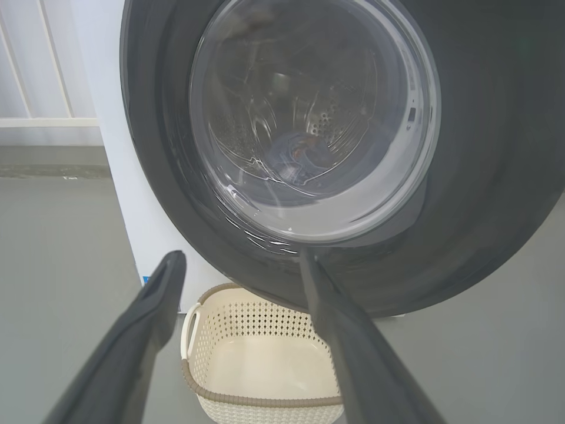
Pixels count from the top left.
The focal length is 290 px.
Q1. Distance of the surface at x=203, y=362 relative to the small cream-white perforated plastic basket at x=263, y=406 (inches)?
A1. 6.7 inches.

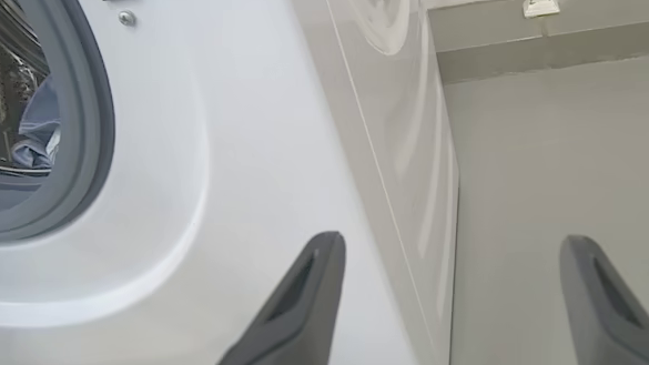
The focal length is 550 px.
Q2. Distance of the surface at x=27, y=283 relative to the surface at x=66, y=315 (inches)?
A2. 1.5 inches.

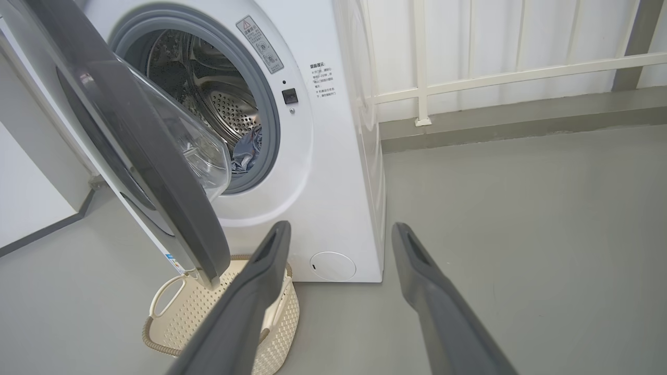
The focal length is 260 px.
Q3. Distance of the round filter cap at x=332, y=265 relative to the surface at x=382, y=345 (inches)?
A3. 6.8 inches.

